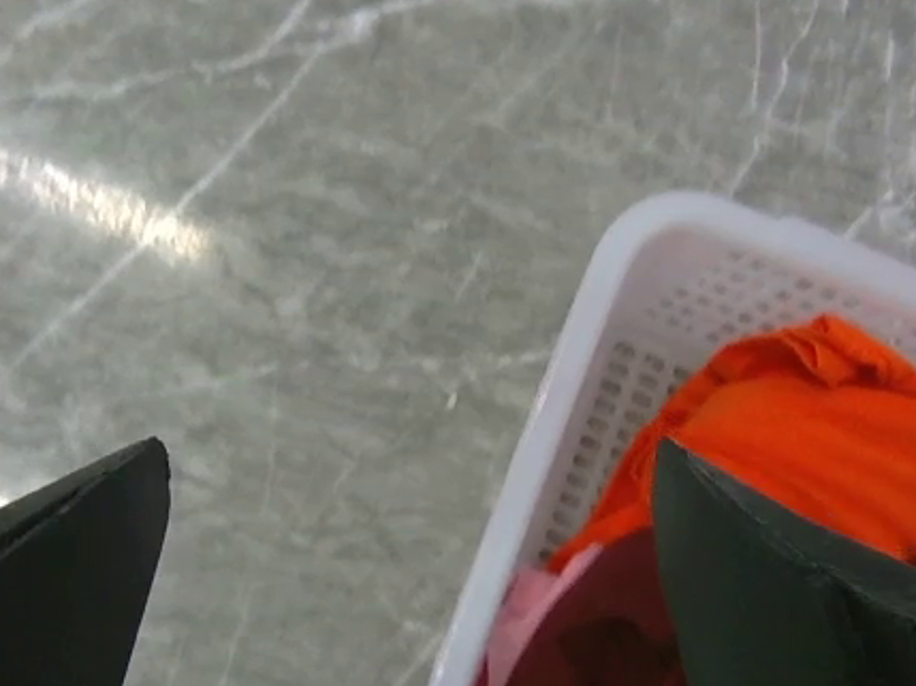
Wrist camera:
- How should the gripper move laterally to back off from the orange shirt @ (814, 434): to the right or to the left?
- left
- Answer right or left: where is the orange shirt @ (814, 434) relative to the pink shirt @ (519, 627) in the photo?
- right
- In the image, should the orange shirt @ (814, 434) move up or down to reach the pink shirt @ (519, 627)?
- down
